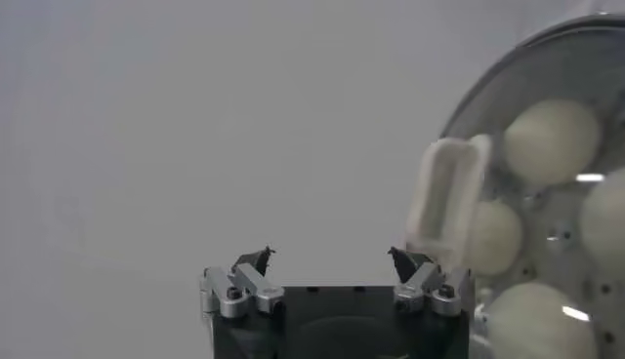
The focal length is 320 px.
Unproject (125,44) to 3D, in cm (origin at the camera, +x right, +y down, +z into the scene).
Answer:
(-30.5, -22.9, 52.1)

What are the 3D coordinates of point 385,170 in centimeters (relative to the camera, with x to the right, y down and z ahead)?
(13.6, -2.7, 60.2)

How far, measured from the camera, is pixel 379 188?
1.956 ft

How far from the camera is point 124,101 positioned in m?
0.515

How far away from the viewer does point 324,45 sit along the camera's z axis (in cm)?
60.1

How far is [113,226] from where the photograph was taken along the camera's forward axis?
49.9cm

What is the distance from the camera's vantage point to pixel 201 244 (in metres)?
0.525

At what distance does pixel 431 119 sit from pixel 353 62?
18.8cm

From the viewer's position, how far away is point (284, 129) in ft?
1.870

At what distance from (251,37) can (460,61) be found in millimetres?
415

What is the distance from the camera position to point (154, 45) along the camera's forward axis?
1.741ft

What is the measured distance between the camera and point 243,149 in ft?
1.805

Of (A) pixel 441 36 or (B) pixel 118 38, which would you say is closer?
(B) pixel 118 38

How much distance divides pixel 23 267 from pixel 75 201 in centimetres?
11.7

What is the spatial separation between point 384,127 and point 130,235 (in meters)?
0.474

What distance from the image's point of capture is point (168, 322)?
50.6 cm

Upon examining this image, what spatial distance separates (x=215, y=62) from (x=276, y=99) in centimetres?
12.0

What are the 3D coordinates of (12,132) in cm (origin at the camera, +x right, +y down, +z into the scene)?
(-44.9, -7.9, 47.8)

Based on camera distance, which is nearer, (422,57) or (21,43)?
(21,43)

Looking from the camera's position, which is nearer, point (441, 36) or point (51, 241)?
point (51, 241)

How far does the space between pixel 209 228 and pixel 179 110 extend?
20.2 centimetres
